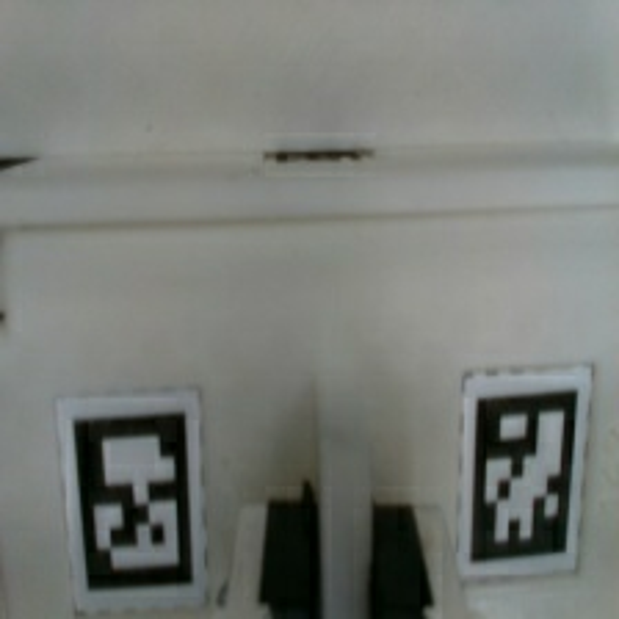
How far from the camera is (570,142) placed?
103 millimetres

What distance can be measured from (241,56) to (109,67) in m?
0.03

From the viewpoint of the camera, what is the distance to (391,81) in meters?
0.10

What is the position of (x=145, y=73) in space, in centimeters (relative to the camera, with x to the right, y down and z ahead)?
(-3.7, -2.8, 9.5)

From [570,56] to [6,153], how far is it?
127 mm

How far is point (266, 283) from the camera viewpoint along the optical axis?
0.09 meters

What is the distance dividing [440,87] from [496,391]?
0.04m

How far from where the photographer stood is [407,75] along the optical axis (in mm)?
99

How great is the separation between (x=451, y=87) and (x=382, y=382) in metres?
0.04

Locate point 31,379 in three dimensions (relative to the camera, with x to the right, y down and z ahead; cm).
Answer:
(-5.9, 0.9, 9.1)

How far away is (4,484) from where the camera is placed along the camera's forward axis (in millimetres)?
94

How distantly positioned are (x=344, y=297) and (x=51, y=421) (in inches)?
2.52

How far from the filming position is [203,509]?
9.7 centimetres

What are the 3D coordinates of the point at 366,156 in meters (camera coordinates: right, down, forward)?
(0.012, -0.019, 0.101)

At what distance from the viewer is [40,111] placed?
9.4 centimetres

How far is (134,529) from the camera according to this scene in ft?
0.32

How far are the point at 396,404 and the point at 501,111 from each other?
4.6 cm

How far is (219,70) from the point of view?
0.10 metres
